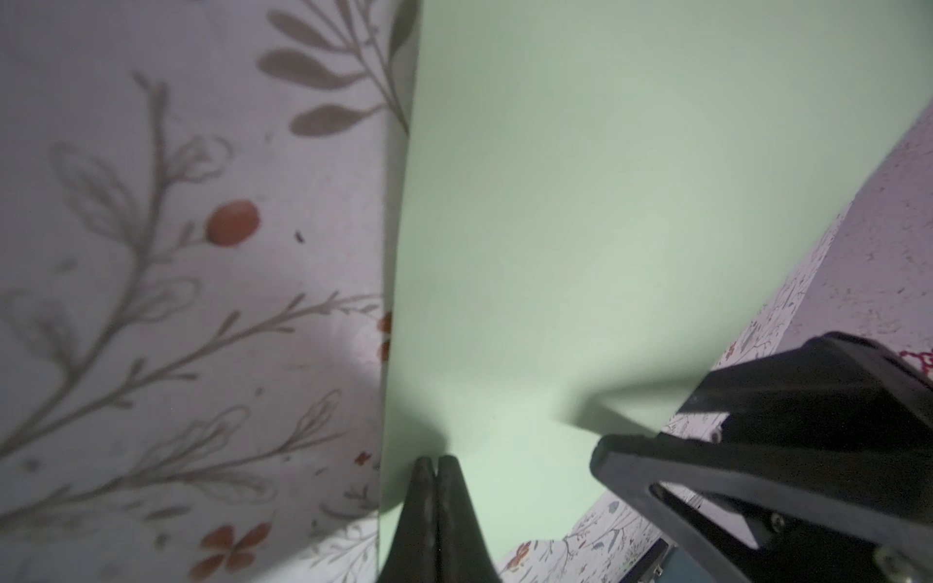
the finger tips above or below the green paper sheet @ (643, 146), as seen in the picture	below
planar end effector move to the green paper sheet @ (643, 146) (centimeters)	right by 5 and up by 8
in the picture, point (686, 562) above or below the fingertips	below
